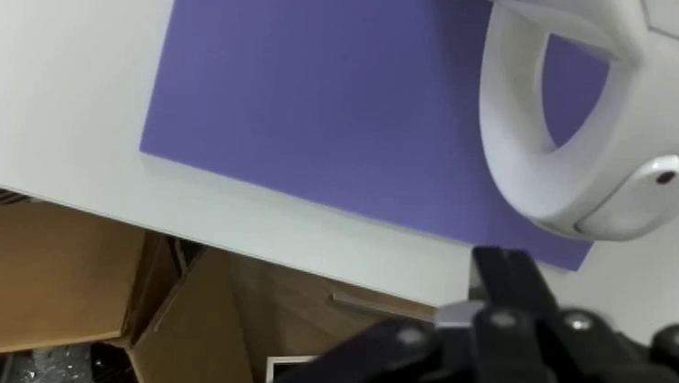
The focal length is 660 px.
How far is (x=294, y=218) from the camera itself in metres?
0.36

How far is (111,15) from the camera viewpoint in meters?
0.31

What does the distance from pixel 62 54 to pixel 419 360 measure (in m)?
0.26

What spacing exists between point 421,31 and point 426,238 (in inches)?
4.61

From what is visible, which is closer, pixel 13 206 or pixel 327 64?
pixel 327 64

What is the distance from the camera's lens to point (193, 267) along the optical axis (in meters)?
0.85

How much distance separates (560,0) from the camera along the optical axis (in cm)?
17.0

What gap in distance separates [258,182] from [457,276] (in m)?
0.13

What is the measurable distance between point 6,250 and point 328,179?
59.5cm

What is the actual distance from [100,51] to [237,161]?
0.265 ft

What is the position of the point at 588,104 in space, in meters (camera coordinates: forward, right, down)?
(0.347, 0.132, -0.046)

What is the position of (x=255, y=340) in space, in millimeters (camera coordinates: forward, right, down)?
(1278, -160, 287)

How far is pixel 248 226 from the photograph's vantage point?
364 millimetres

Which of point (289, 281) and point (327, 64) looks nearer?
point (327, 64)

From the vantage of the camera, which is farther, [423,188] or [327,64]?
[423,188]

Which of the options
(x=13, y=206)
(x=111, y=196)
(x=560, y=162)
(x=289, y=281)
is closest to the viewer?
(x=560, y=162)

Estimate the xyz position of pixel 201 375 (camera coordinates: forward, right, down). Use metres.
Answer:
(0.852, -0.175, 0.235)

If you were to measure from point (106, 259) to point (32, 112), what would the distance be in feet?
1.56

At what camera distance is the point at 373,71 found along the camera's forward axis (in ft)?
1.09

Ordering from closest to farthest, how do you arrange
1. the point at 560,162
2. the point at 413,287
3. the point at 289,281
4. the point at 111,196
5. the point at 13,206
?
the point at 560,162, the point at 111,196, the point at 413,287, the point at 13,206, the point at 289,281

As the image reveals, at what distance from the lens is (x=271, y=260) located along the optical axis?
37.4 centimetres

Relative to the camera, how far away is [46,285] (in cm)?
74.7

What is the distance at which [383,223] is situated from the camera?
0.37 meters
